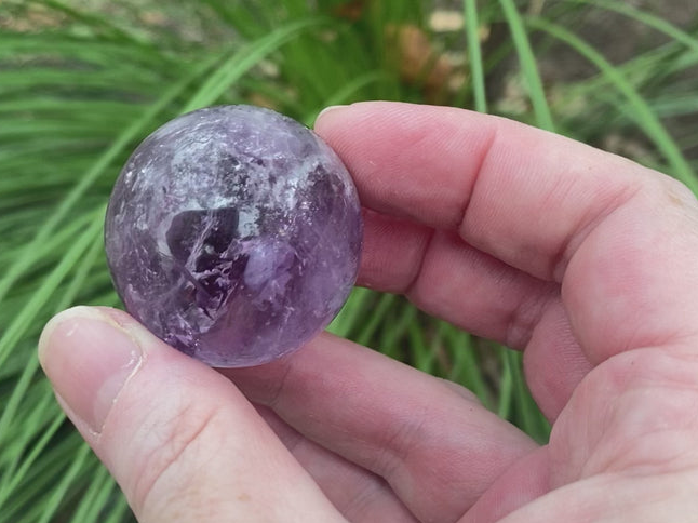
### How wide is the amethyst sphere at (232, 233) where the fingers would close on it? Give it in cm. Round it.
4 cm, roughly.

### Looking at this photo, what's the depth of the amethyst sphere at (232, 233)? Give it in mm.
I'd estimate 182 mm.

